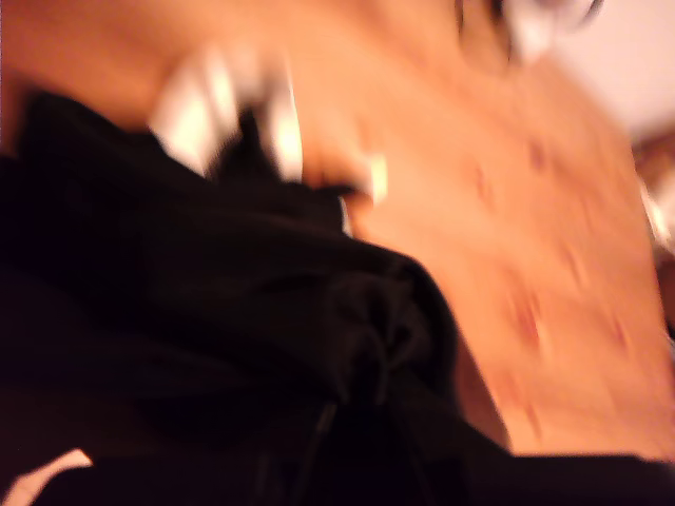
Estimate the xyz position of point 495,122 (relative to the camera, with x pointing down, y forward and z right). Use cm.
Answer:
(-14.8, 50.7, 15.4)

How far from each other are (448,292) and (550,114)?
36.3 cm

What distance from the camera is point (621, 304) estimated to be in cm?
59.0

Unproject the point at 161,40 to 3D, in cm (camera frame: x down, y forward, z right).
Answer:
(-12.7, 27.5, -10.7)

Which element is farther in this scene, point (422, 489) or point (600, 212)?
point (600, 212)

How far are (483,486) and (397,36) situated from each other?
44.6 cm

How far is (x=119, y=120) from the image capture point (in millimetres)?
242

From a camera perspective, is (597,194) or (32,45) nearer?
(32,45)

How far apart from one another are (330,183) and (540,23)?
0.407m

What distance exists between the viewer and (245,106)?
299 millimetres

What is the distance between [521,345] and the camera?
0.420 m

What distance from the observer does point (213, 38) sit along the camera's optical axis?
0.982 ft

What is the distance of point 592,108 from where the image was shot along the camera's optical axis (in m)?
0.722

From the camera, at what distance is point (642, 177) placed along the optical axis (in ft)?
2.785

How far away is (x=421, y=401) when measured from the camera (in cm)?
9.8

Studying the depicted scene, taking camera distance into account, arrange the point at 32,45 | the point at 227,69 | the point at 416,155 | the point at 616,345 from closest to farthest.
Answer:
1. the point at 32,45
2. the point at 227,69
3. the point at 416,155
4. the point at 616,345

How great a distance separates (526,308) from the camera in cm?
44.3

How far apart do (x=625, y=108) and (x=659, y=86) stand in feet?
0.179

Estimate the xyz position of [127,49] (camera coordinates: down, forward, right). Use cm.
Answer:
(-11.5, 25.9, -12.0)

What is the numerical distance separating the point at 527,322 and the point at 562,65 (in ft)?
1.460

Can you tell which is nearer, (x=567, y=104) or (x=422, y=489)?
(x=422, y=489)

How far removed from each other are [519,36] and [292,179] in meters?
0.424

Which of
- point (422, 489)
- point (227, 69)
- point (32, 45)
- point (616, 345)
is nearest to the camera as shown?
point (422, 489)
